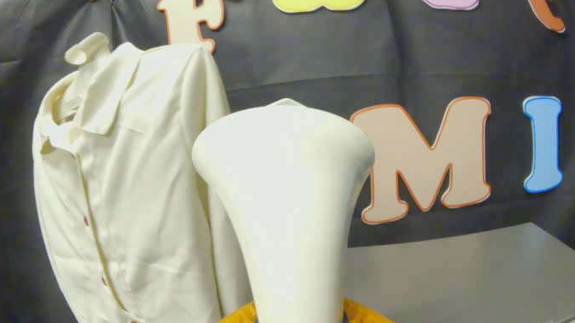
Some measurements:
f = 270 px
Does the camera see the surface at (129, 309) from a shorter distance than the surface at (429, 146)?
yes
which is nearer, the surface at (402, 123) or the surface at (135, 182)
the surface at (135, 182)
Say the depth of the surface at (191, 180). [cm] No need to be exact.
27 centimeters
Next, the distance between the surface at (135, 182) and the surface at (424, 117). [cm] No need to be exact.
59 centimeters
Straight-line distance, the surface at (191, 180) to the surface at (216, 320)? [cm] No need to be exact.
20 centimeters
Let me check the distance from the surface at (429, 146) to the surface at (402, 123). [cm] No need to be exact.
9 centimeters
Check whether the distance from the camera to the surface at (216, 320) is below 49 centimeters.
yes
